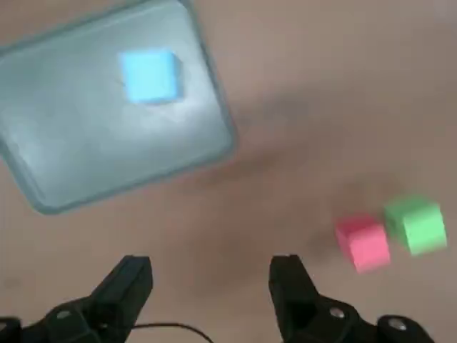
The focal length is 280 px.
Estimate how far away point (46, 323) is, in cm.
8.7
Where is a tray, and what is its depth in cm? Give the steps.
Location: (86, 143)
Edges: (77, 22), (133, 187)
Span in pixels = √((133 - 77)² + (187 - 22)²) = 174 px
Real span ≈ 25.1 cm
Depth = focal length · real span / span in pixels = 280 · 25.1 / 174 = 40.4 cm
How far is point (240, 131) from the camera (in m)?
0.438
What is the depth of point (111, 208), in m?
0.461
